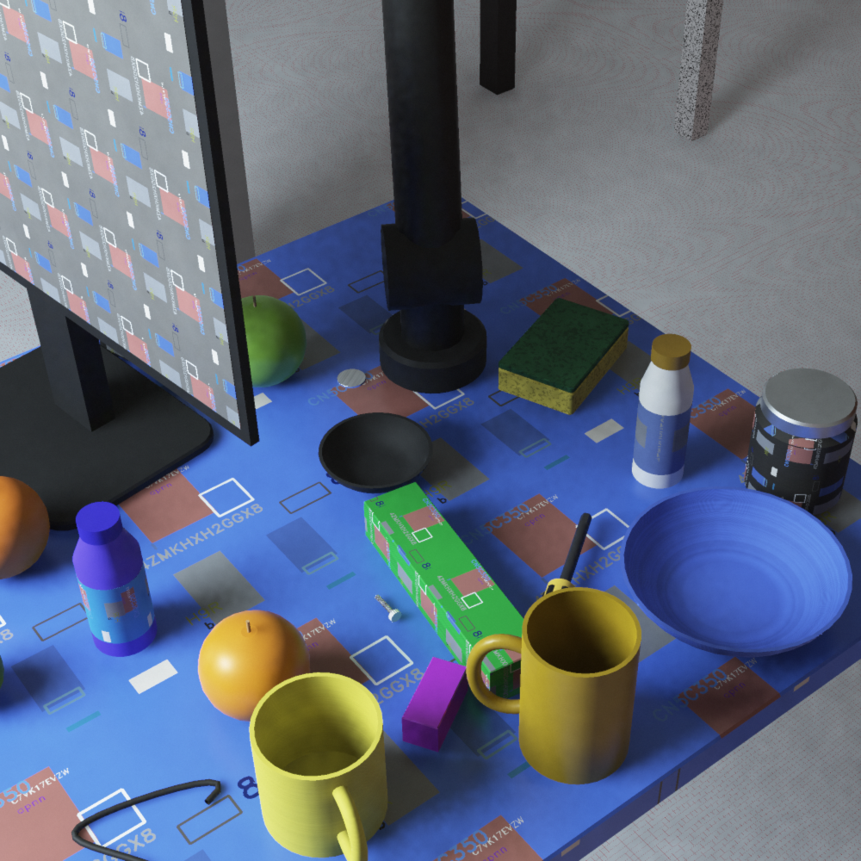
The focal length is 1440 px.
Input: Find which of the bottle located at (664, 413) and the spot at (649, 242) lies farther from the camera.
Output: Farther: the spot at (649, 242)
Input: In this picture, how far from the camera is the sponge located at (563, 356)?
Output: It's roughly 126.4cm from the lens.
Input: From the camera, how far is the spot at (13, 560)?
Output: Around 108.1cm.
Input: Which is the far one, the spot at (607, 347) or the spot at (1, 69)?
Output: I'd go with the spot at (607, 347).
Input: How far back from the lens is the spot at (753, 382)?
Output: Depth: 265.5cm.
